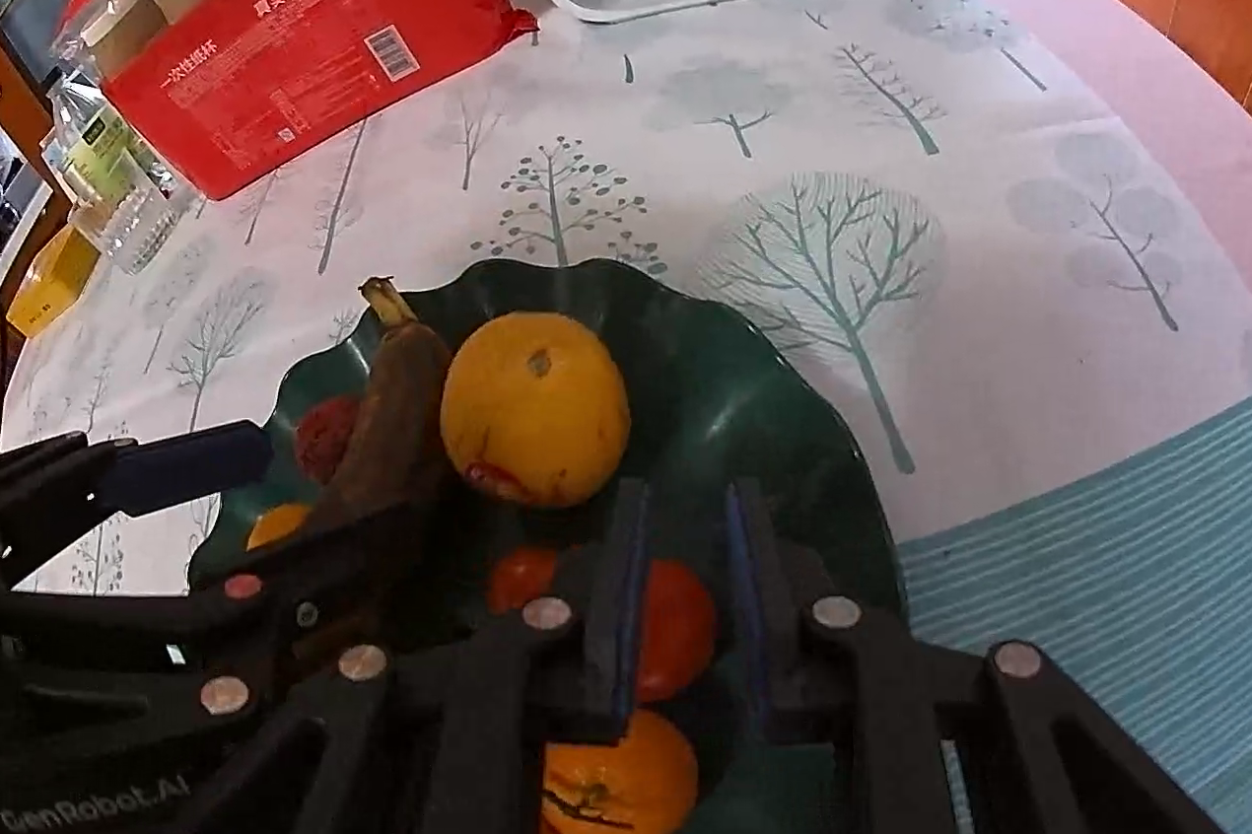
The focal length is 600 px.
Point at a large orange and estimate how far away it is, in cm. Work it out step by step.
Position in the image: (535, 409)
Edges: (535, 312), (535, 506)
Size in the image = 506 - 312 = 194 px
Real size ~ 4.9 cm
Distance from the camera = focal length * real size / size in the image = 600 * 4.9 / 194 = 15.2 cm
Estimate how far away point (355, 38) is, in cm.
30.3
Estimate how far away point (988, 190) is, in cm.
21.3
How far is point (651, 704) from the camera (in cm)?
13.3
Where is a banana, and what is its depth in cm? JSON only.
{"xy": [390, 420], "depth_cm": 16.5}
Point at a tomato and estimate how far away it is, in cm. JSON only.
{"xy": [676, 631], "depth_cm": 12.9}
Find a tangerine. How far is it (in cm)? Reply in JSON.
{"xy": [618, 781], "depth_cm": 10.2}
